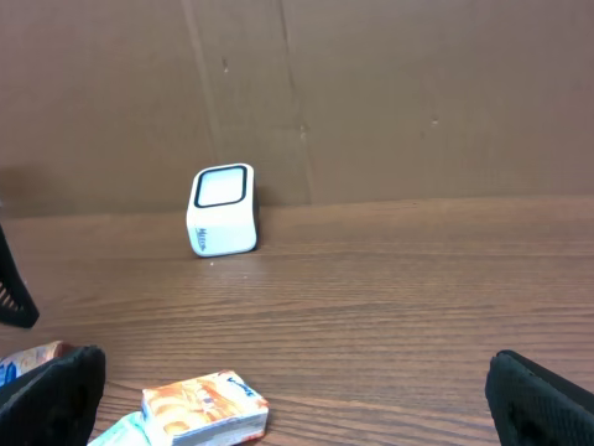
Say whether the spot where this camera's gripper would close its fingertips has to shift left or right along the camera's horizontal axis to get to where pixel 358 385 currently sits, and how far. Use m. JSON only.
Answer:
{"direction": "right", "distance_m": 0.048}

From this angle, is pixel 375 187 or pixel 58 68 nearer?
pixel 375 187

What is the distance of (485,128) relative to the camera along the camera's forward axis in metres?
0.537

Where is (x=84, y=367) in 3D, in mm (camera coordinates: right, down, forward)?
(-47, 32, 88)

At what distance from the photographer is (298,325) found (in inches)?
15.26

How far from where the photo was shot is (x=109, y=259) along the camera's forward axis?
0.582 metres

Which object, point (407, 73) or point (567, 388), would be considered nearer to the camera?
point (567, 388)

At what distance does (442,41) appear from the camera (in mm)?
505

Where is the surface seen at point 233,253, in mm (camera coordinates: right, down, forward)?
(-85, 40, 537)

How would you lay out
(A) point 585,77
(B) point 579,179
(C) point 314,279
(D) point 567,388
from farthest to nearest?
1. (B) point 579,179
2. (A) point 585,77
3. (C) point 314,279
4. (D) point 567,388

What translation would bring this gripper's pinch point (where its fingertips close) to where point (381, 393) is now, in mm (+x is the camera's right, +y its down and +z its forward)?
(64, 94, 208)

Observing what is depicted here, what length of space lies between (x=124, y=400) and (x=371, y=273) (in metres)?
0.271

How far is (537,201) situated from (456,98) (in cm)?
18.0

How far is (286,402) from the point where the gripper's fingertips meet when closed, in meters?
0.238

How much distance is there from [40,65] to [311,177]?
497mm

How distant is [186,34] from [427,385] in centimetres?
55.1

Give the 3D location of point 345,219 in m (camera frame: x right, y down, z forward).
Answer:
(0.070, -0.004, 0.578)

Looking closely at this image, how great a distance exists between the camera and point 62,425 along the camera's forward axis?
8.1cm

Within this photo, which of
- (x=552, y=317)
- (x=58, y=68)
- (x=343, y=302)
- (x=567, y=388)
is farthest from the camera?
(x=58, y=68)

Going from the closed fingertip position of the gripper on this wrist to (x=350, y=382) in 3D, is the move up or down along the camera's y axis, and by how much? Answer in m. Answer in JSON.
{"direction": "down", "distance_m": 0.091}

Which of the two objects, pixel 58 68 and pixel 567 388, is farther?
pixel 58 68

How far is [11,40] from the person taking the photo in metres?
0.661

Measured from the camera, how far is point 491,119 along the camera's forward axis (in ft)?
1.741

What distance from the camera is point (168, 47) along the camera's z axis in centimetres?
59.7

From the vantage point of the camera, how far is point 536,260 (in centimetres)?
42.3

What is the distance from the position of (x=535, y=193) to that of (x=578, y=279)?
0.207m

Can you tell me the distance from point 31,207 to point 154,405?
737 mm
